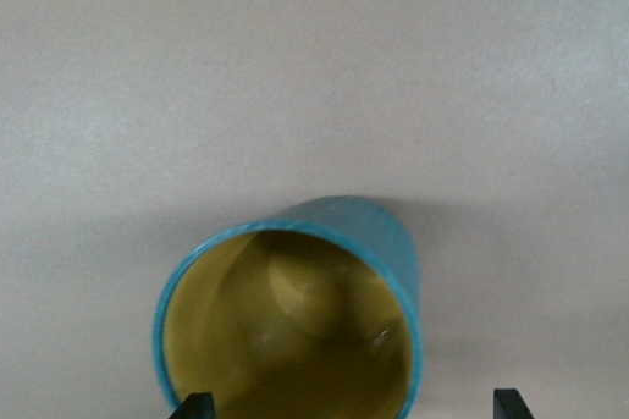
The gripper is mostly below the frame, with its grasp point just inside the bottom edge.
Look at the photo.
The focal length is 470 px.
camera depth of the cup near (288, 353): 21 cm
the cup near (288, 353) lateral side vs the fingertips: left
